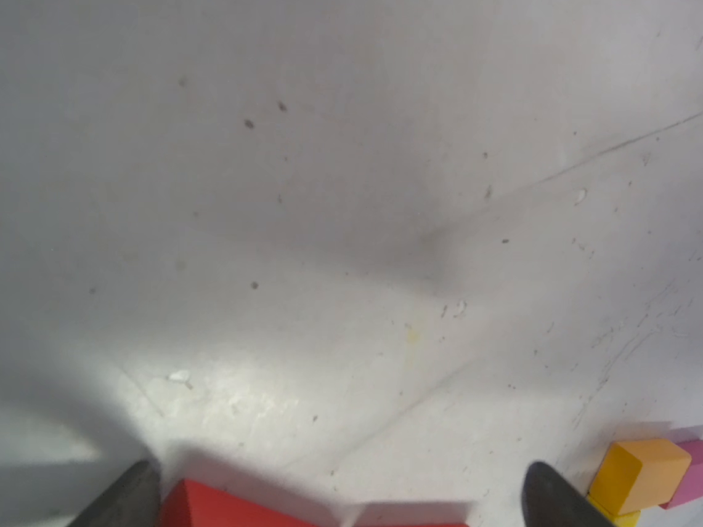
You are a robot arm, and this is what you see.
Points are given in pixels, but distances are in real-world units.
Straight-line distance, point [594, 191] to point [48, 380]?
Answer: 6.1 inches
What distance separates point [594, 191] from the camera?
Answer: 5.4 inches
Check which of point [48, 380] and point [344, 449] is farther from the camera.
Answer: Point [344, 449]
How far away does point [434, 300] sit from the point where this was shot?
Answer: 4.7 inches
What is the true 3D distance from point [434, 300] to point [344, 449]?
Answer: 1.9 inches
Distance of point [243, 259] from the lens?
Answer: 3.5 inches
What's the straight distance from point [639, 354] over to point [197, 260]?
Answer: 7.9 inches
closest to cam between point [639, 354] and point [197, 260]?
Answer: Point [197, 260]
